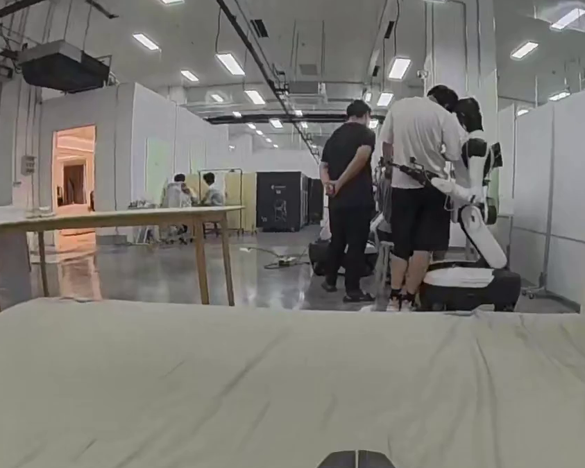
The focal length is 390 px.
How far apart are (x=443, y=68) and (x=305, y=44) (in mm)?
3824

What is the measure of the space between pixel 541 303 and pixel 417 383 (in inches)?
108.92

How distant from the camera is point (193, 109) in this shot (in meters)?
8.611

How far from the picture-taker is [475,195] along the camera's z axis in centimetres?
233.0

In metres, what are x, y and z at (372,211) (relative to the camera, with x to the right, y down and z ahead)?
(0.611, -0.182, 2.980)

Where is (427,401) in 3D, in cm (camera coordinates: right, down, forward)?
(21.9, 27.4, 57.8)

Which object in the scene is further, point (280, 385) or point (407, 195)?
point (407, 195)

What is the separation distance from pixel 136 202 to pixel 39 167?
8.124 feet

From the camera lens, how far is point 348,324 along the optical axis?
3.380 feet

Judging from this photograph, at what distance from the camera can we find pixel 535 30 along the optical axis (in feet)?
20.421

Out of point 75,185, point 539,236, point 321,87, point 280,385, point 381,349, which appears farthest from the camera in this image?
point 321,87

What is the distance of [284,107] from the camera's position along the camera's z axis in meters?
8.203

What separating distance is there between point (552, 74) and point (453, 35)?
3.681 meters

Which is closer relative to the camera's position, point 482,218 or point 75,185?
point 482,218

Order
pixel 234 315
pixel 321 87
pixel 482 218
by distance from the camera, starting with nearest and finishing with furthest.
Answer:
1. pixel 234 315
2. pixel 482 218
3. pixel 321 87

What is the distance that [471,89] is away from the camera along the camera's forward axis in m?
5.481

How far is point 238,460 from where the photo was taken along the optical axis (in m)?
0.445

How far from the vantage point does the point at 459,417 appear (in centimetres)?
51.8

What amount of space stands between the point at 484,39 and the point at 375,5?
7.984 ft

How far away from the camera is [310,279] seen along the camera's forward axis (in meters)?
3.901

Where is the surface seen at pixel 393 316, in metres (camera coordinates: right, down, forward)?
(0.292, 0.240, 1.103)

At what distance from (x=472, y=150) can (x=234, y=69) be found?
20.428 feet

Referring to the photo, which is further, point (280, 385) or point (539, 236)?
point (539, 236)
